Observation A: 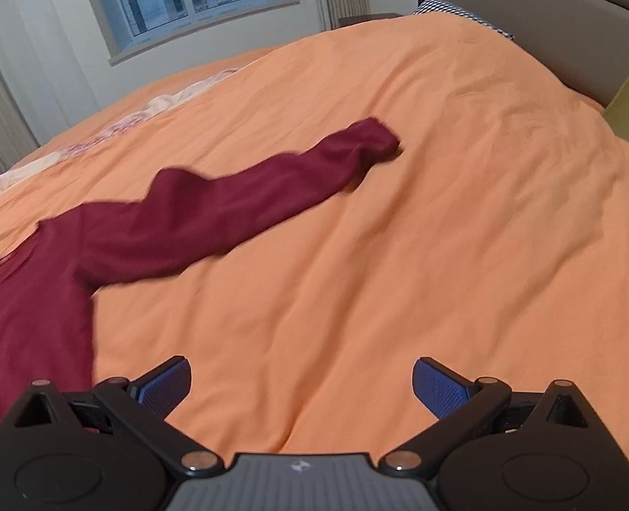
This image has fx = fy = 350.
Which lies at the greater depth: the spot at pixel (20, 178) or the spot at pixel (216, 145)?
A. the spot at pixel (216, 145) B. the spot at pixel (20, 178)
B
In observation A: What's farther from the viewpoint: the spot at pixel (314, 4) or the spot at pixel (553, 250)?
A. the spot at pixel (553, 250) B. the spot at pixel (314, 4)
B
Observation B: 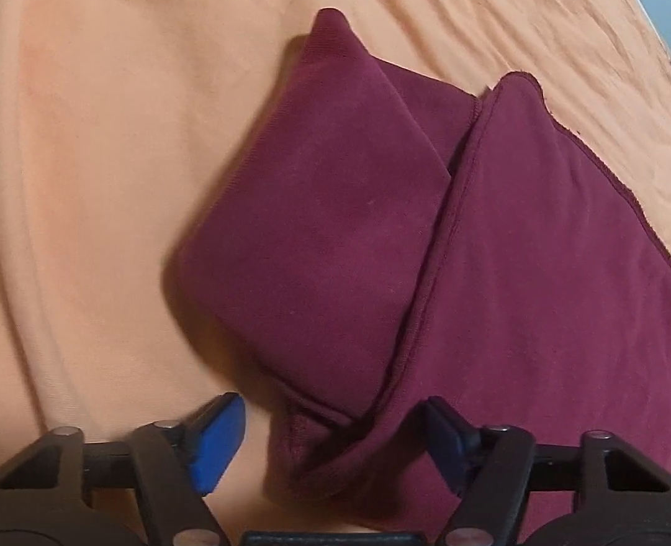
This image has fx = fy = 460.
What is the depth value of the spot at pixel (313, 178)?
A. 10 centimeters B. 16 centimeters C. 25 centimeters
B
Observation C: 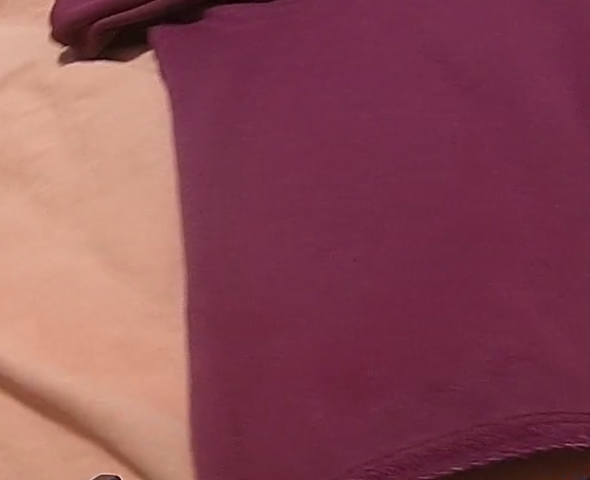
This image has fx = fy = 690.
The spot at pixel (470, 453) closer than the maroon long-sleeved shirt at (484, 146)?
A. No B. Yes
B
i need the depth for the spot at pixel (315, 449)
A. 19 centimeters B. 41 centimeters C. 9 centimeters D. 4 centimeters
A
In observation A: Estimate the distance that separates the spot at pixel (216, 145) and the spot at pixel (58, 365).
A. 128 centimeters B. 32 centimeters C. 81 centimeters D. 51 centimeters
B
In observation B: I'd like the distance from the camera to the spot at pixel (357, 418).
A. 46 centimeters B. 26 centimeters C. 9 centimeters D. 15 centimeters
D
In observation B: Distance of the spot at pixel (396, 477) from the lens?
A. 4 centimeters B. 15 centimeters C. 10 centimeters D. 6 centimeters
B
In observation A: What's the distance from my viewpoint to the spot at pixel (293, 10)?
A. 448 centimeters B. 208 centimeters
B
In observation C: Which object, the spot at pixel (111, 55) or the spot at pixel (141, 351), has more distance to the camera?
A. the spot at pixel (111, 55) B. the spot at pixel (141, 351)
A
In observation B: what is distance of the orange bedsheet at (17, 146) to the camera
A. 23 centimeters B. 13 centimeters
B
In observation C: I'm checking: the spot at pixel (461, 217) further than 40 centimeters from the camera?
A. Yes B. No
B
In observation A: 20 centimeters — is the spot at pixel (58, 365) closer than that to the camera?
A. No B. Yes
A
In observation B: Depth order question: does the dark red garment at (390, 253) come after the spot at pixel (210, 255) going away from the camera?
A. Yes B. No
A
